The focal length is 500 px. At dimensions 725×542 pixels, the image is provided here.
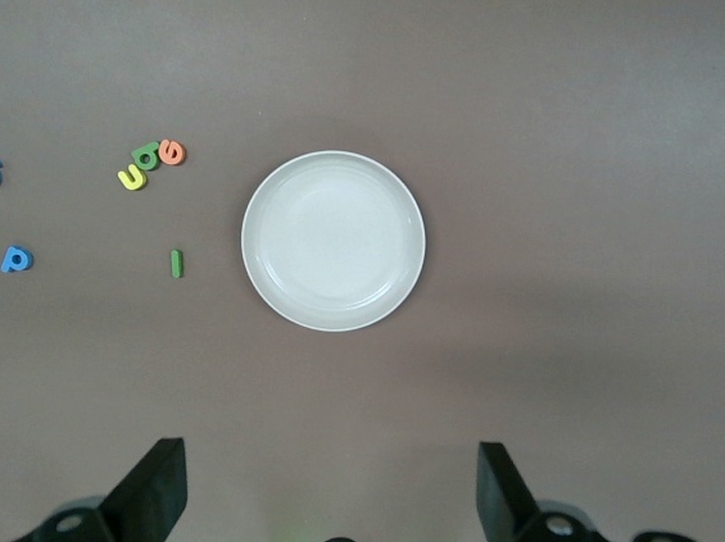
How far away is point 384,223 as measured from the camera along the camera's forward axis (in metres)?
0.55

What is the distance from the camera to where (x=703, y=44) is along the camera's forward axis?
0.51 m

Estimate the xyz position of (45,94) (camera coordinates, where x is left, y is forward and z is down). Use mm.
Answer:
(338, 529, -189)

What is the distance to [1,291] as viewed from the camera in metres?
0.58

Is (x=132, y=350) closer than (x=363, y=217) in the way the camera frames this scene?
No

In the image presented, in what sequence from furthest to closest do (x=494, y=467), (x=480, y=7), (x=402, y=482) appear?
(x=402, y=482), (x=480, y=7), (x=494, y=467)

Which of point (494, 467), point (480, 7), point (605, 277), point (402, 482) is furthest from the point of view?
point (402, 482)

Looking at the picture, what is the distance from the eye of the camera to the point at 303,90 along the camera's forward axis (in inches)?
20.64

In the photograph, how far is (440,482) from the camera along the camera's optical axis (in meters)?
0.64

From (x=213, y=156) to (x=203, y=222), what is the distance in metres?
0.07

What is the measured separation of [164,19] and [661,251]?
0.60 m

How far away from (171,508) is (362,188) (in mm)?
434

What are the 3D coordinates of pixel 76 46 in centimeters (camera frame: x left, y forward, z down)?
(29.8, 51.7, -23.4)

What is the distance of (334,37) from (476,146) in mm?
188

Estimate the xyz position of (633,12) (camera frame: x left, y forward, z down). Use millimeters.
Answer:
(-278, 502, -266)

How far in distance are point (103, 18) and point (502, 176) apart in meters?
0.45

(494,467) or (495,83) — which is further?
(495,83)

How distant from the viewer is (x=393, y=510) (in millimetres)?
647

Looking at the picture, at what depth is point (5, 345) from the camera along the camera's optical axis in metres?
0.60

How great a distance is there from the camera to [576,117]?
52.7cm

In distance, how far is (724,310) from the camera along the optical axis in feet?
1.89

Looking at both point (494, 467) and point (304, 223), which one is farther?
point (304, 223)

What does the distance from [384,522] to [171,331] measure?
371mm
